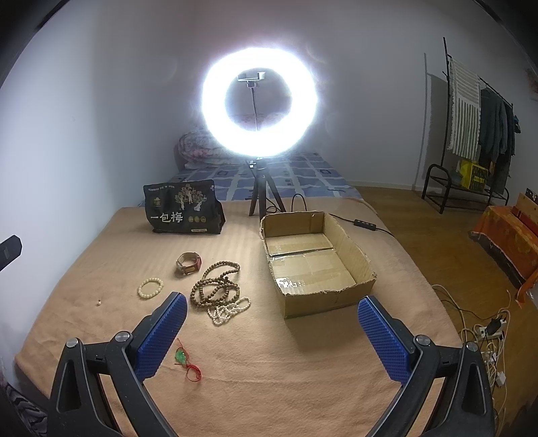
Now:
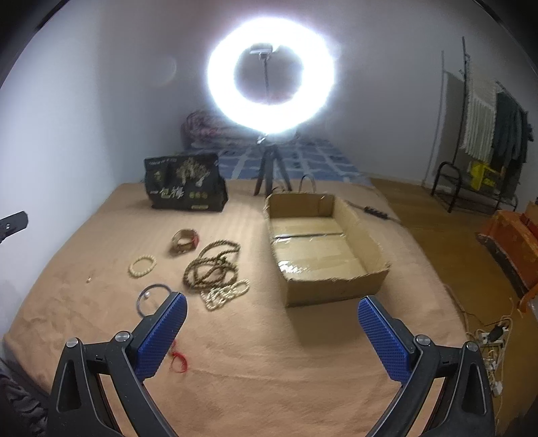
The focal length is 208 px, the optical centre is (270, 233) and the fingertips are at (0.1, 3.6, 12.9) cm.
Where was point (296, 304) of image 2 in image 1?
[294, 316]
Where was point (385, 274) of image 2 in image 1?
[372, 284]
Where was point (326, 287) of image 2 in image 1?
[319, 299]
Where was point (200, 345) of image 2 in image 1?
[211, 357]
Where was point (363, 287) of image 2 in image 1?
[353, 297]
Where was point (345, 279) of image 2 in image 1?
[335, 291]
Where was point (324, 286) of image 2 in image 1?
[317, 298]
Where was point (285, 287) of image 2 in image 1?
[283, 301]
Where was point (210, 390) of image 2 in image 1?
[223, 395]
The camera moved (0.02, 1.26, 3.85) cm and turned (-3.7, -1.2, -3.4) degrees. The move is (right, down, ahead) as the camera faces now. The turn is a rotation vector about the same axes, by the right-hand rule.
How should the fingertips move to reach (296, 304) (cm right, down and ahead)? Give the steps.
Match in image 1: (294, 316)
Lens distortion: small
Without the rotation = (294, 316) rotated by (3.7, 1.2, 3.4) degrees = (293, 302)
Shift in x = 293 - 296 = -3 px, too small to triangulate
Depth by eye ~ 29.2 cm
Right of the camera ~ 3.8 cm
Down from the camera ~ 10.5 cm
From the fingertips = (right, down, depth) - fingertips = (3.8, 10.5, 29.2) - (0.1, 3.6, 12.9) = (3.7, 6.9, 16.3) cm
Is that point where the fingertips would close? no
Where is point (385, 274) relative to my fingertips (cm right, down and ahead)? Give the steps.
Match in image 1: (372, 284)
Lens distortion: too large to triangulate
Depth by eye ~ 27.1 cm
Right of the camera ~ 17.1 cm
Down from the camera ~ 6.1 cm
From the fingertips = (right, down, depth) - fingertips = (17.1, 6.1, 27.1) - (0.1, 3.6, 12.9) = (17.0, 2.5, 14.2) cm
Is that point where the fingertips would close? no
